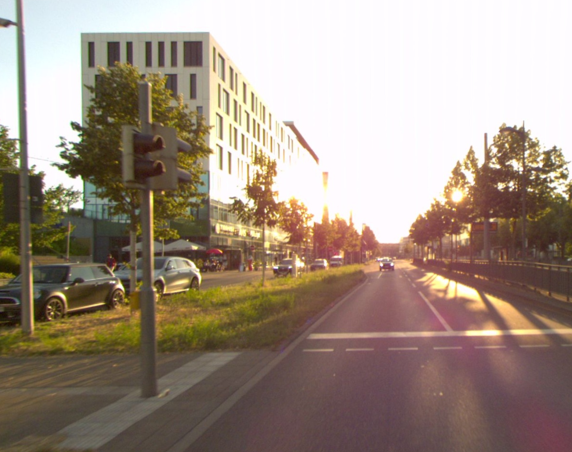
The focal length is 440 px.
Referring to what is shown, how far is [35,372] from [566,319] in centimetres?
1032

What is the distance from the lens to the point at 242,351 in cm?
776

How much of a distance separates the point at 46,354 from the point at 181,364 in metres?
2.62

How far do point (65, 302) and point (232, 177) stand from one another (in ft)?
144

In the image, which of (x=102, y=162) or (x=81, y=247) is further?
(x=81, y=247)

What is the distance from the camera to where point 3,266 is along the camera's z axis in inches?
1063

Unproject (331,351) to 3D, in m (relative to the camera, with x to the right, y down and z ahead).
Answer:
(0.88, 2.21, 7.59)

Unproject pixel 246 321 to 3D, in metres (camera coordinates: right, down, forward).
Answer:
(-0.74, 2.16, 10.19)

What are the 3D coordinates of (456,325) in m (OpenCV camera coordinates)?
(4.05, 2.31, 9.48)

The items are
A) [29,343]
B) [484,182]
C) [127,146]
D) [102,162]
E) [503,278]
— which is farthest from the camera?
[484,182]

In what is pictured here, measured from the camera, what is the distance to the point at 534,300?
12112mm

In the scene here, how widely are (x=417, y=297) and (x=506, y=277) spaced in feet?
14.2

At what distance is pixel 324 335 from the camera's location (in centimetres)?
927

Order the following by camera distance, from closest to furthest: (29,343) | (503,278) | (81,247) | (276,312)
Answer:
(29,343), (276,312), (503,278), (81,247)

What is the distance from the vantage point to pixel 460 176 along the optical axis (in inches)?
1105

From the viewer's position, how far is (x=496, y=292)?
15.8 meters

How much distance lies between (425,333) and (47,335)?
786 centimetres

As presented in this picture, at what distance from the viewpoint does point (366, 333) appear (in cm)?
922

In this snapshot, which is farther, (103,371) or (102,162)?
(102,162)

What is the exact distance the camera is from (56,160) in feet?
37.3

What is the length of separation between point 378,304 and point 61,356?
9.03 m

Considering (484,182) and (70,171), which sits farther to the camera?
(484,182)

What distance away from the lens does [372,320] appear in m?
10.9
